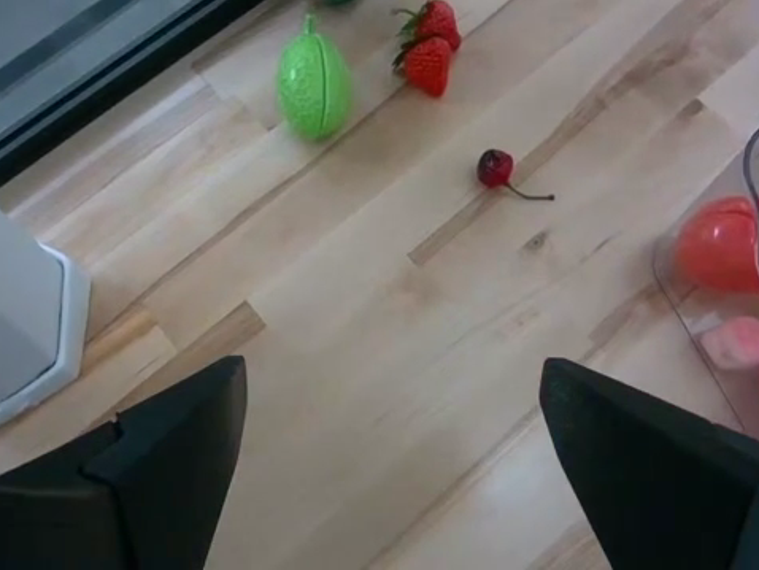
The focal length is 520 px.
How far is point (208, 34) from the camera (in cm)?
38.5
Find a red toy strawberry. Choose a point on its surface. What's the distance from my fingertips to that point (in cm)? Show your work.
Where the fingertips would meet: pixel (396, 379), depth ≈ 11.0 cm
Red toy strawberry: pixel (434, 21), depth ≈ 34.5 cm
Ahead = object depth − fingertip depth = 34.5 − 11.0 = 23.5 cm
Right of the fingertips ≈ 4.8 cm
Down from the fingertips ≈ -20.0 cm
Total distance = √(ahead² + right² + down²) = √(23.5² + 4.8² + (-20.0)²) = 31.2 cm
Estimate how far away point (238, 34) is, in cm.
38.5
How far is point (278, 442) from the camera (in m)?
0.30
